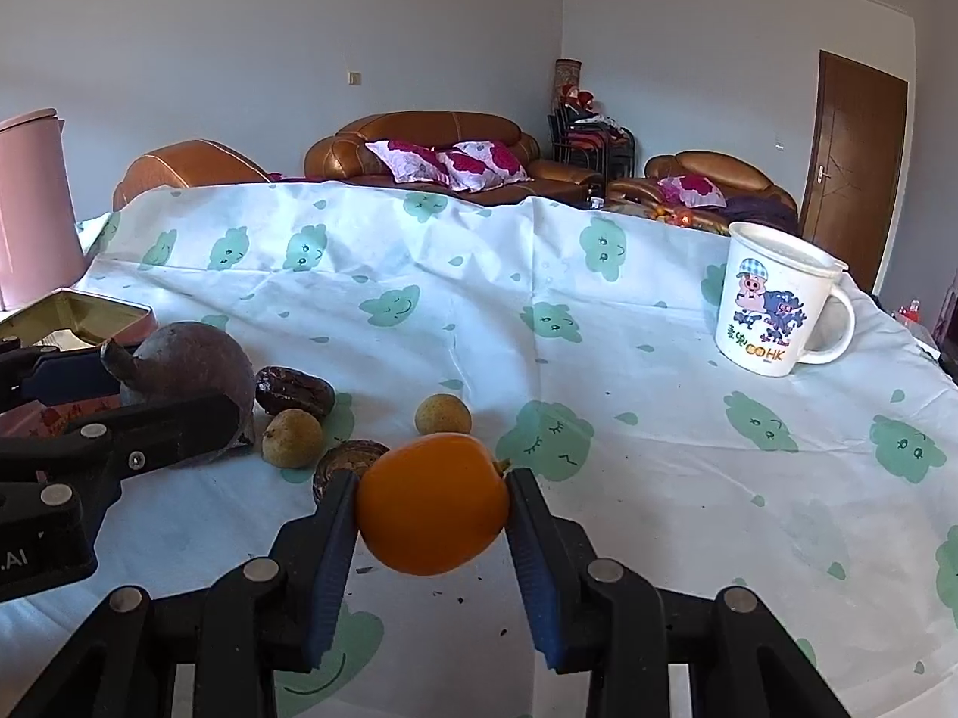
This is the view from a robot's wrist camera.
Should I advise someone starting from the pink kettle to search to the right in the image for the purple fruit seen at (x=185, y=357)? yes
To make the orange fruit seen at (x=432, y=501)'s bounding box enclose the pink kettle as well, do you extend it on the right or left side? left
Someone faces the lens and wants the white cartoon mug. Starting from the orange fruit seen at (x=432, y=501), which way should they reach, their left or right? left
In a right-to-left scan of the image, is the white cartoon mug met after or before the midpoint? before
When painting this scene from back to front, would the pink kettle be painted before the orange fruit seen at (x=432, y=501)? yes
